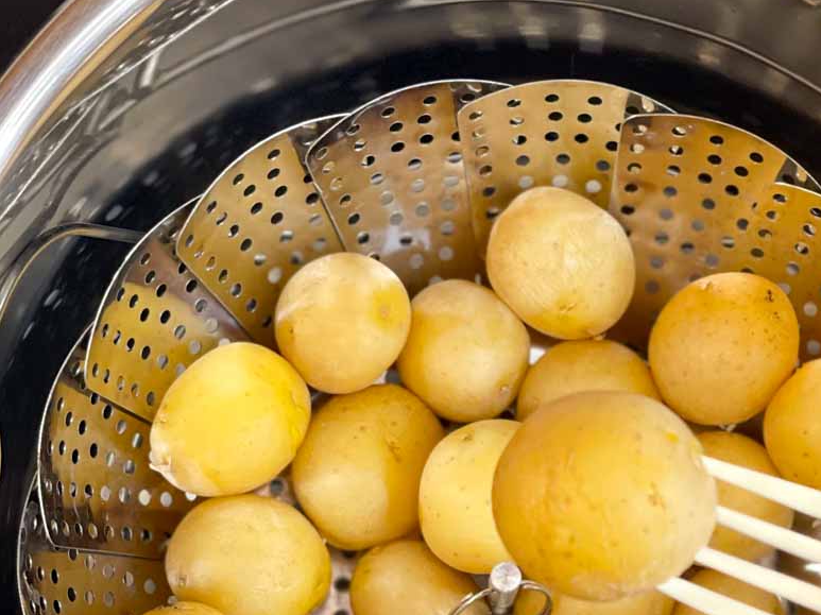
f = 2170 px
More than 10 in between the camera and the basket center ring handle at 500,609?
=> yep
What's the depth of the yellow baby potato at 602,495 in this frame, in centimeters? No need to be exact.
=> approx. 35 cm
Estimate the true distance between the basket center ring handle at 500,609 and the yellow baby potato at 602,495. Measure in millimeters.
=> approx. 108 mm
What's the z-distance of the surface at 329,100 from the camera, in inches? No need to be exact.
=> approx. 18 in
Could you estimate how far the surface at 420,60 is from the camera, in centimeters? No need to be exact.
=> approx. 46 cm
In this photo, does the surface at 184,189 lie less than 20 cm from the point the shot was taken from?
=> nope
